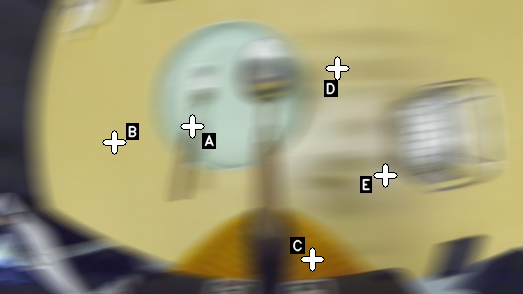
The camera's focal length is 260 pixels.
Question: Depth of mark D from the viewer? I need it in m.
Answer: Seen from the camera, mark D lies at a depth of 0.29 metres.

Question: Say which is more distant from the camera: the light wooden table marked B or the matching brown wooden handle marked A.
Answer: Comparing the light wooden table marked B with the matching brown wooden handle marked A, the object at greater depth is the light wooden table.

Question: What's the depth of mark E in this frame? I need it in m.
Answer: The z-distance from the camera to mark E is 0.27 metres.

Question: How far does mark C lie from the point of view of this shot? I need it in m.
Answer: The distance between the lens and mark C is 0.10 metres.

